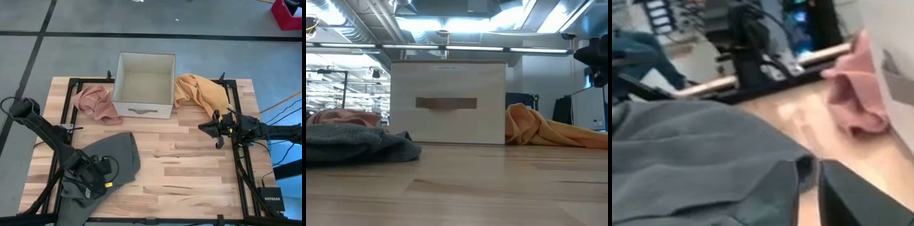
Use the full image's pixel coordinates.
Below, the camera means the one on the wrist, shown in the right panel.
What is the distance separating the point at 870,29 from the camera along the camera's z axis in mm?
463

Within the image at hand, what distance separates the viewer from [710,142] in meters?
0.537

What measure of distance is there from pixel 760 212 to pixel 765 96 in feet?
2.281

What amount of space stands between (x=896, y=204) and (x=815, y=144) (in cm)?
47.7

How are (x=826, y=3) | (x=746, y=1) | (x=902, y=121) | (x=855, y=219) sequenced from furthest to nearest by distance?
(x=826, y=3) → (x=746, y=1) → (x=902, y=121) → (x=855, y=219)

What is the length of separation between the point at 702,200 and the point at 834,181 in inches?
14.86

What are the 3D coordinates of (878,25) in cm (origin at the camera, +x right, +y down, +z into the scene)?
(10.8, -8.2, 42.2)

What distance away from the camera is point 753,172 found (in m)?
0.474

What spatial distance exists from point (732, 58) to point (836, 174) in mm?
669

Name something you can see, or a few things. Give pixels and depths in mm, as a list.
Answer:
- towel (670, 167): 515 mm

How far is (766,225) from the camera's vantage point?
7.3 cm

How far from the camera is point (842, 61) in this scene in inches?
26.00

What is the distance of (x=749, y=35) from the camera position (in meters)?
0.733

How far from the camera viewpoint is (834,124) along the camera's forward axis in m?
0.592

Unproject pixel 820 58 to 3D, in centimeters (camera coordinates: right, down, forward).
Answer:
(10.7, -10.0, 83.1)

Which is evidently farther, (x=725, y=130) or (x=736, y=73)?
(x=736, y=73)

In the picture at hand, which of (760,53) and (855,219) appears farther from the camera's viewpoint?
(760,53)

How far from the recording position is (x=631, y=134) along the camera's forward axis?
0.596 metres
